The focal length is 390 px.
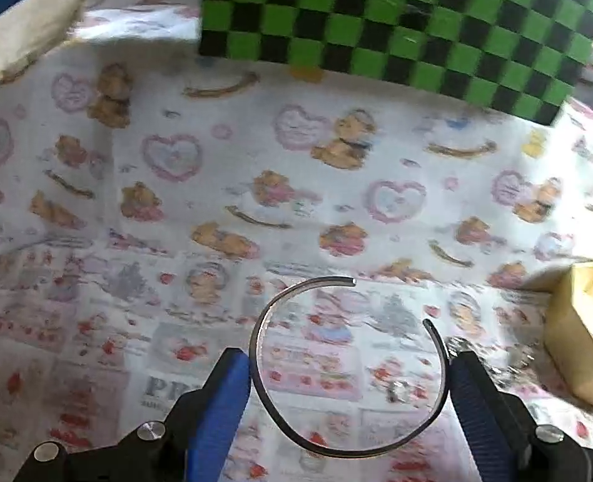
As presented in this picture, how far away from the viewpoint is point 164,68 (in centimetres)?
17.0

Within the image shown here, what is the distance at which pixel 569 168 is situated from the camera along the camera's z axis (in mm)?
189

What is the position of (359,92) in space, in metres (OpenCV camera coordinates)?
(0.029, -0.072, 0.175)

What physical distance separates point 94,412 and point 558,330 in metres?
0.29

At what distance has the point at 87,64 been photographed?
0.17 m

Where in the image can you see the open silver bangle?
(349, 371)

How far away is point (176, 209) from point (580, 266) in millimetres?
293

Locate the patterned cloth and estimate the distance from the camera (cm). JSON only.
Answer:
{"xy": [36, 371], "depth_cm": 17.3}

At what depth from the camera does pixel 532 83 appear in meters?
0.14

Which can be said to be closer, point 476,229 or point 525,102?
point 525,102

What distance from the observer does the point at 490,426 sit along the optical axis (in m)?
0.07

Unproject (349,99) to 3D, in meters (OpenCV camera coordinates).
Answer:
(0.025, -0.069, 0.177)

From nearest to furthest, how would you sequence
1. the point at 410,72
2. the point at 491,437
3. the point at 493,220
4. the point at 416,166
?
the point at 491,437
the point at 410,72
the point at 416,166
the point at 493,220

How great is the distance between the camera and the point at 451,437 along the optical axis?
0.574 feet

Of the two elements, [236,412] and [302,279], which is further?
[302,279]

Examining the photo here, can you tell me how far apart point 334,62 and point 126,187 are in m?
0.14

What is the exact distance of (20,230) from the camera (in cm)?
24.0

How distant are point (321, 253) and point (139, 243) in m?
0.13

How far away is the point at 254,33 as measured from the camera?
0.14 metres
